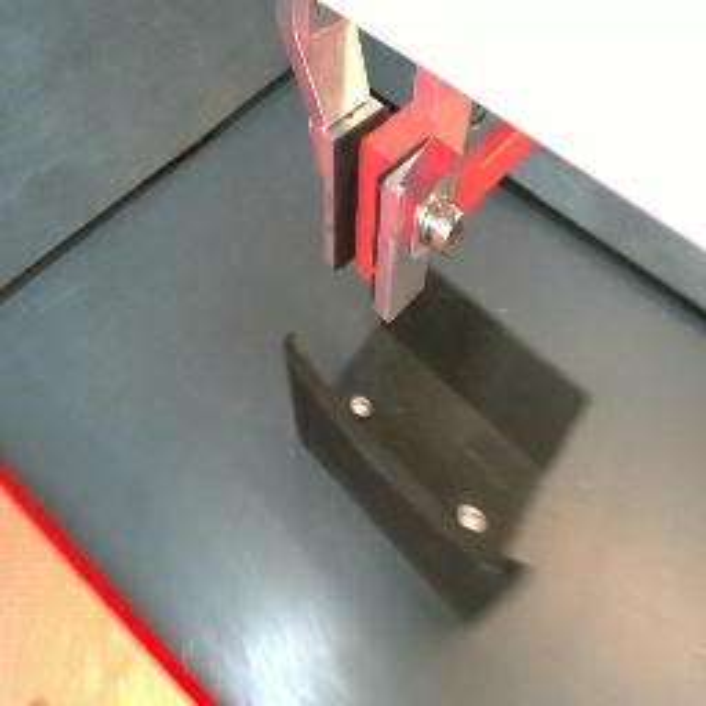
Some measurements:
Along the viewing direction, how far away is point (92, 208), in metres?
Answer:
0.320 metres
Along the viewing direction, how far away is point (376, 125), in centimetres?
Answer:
13.3 centimetres
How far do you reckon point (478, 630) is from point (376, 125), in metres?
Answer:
0.183 metres
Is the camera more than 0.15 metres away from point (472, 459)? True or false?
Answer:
True
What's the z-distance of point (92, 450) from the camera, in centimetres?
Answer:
25.2 centimetres
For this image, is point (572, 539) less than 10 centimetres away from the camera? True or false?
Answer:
False
